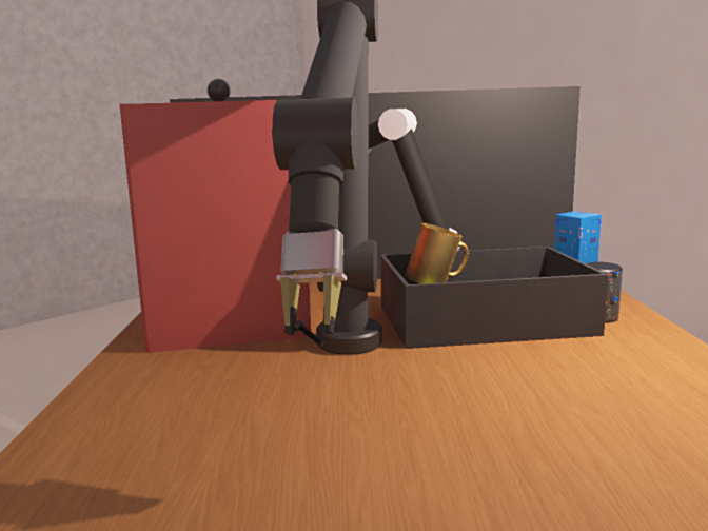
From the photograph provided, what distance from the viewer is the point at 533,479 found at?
748mm

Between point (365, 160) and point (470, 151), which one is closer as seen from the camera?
point (365, 160)

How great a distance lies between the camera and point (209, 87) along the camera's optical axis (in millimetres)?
1152

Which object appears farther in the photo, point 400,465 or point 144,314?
point 144,314

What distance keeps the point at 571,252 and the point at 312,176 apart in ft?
2.71

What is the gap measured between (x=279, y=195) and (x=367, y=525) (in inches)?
25.63

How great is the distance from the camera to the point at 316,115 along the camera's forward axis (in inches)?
31.75

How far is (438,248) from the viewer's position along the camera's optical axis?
1277 millimetres

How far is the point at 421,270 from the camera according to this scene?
1292 mm

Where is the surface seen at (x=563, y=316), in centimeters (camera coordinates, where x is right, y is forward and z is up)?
(38.8, 119.0, -9.5)

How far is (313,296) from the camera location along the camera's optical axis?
150.7cm

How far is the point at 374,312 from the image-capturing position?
1379 millimetres

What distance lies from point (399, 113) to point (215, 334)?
2.212 feet

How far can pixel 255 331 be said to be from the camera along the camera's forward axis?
1205 mm

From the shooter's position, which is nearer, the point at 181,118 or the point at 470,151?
the point at 181,118

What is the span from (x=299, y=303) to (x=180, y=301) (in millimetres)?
223

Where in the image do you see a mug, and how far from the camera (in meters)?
(435, 255), 1.281 meters

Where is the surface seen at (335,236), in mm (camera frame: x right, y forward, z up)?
(-23, 786, 36)

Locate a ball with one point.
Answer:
(218, 90)
